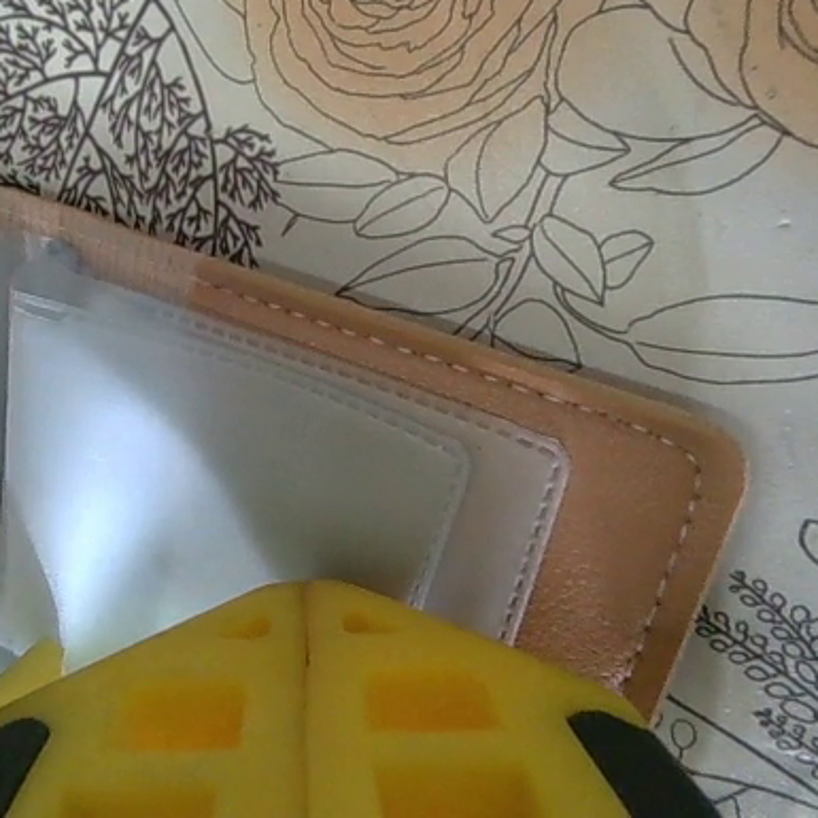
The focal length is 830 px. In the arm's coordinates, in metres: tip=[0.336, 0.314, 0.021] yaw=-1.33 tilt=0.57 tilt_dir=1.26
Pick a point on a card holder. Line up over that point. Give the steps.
Card holder: pixel (632, 500)
Where the gripper would land: (333, 595)
Error right in the picture ≈ 0.033 m
Error up in the picture ≈ 0.019 m
Picture right, in the arm's axes = (cos(yaw), sin(yaw)) = (cos(-1.33), sin(-1.33)) = (0.238, -0.971)
Picture up, in the arm's axes = (-sin(yaw), cos(yaw)) = (0.971, 0.238)
Move = error right × picture right + error up × picture up = 0.033 × (0.238, -0.971) + 0.019 × (0.971, 0.238) = (0.026, -0.028) m
Target = tip + move = (0.336, 0.314) + (0.026, -0.028) = (0.362, 0.286) m
Distance to move = √(0.026² + (-0.028)²) = 0.038 m
Already lined up (within 0.02 m)? 0.038 ≥ 0.02, so no
